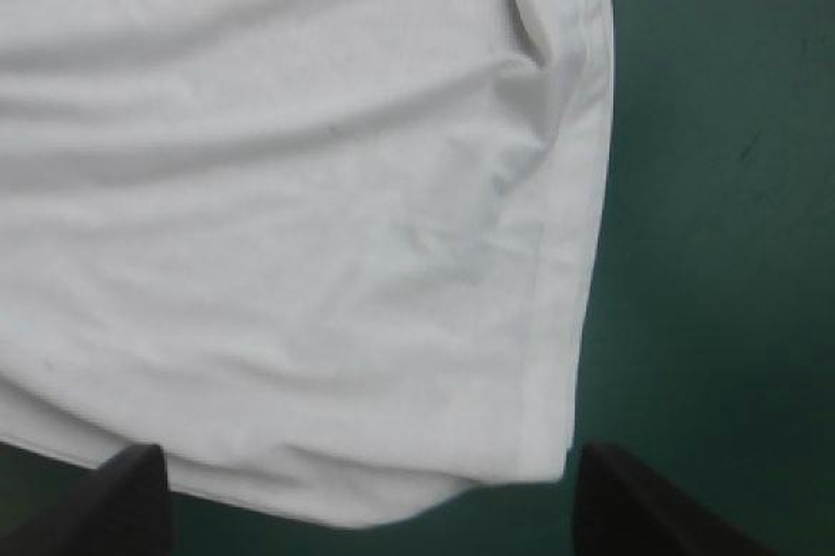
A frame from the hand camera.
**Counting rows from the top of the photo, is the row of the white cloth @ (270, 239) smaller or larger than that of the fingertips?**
Smaller.

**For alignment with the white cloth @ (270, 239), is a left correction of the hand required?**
Yes.

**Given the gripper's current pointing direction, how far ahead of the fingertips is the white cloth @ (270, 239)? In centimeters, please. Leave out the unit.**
20.5

